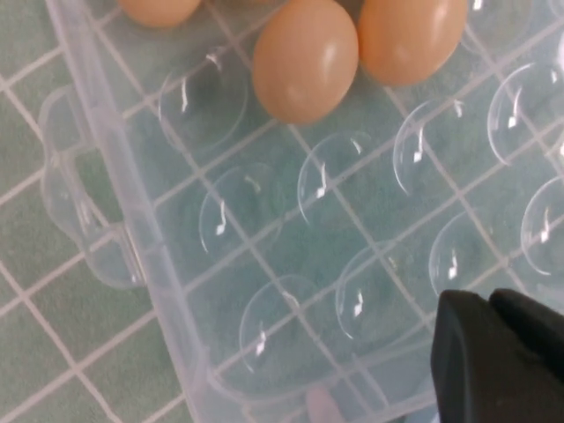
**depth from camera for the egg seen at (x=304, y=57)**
22.3 cm.

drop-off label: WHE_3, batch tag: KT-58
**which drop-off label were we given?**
It's WHE_3

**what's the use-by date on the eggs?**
Can't tell from the photo.

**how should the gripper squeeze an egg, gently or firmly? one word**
Gently

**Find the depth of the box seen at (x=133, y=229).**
25.7 cm.

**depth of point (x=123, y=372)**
25.7 cm.

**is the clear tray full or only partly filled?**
It's only partly filled, with many empty slots.

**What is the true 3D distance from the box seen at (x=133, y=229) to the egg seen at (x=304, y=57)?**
11.3 cm.

